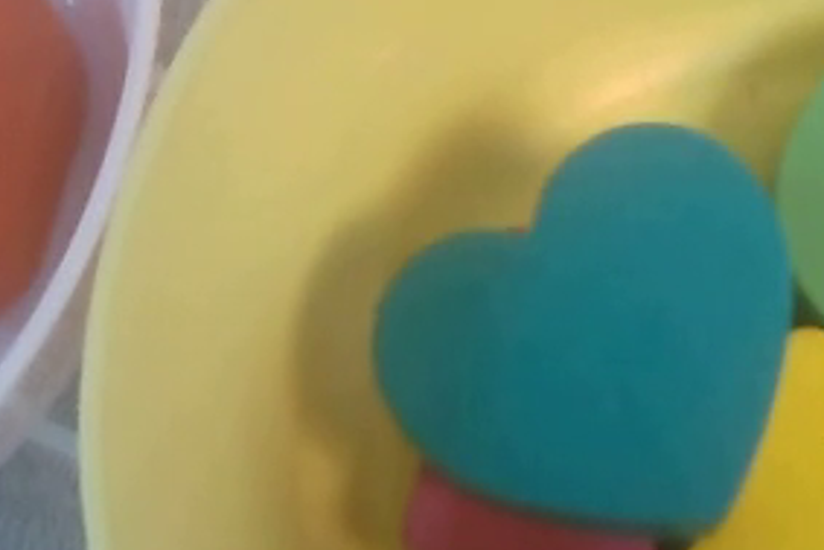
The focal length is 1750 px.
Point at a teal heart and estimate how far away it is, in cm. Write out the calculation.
Pixel: (583, 368)
Opposite edges: (536, 512), (633, 125)
Apparent size = sqrt((633 - 536)^2 + (512 - 125)^2) = 399 px
Actual size: about 3.4 cm
Depth = focal length * actual size / apparent size = 1750 * 3.4 / 399 = 14.9 cm
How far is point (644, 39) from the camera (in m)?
0.17
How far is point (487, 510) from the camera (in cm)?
15.9
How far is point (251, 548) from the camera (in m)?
0.16
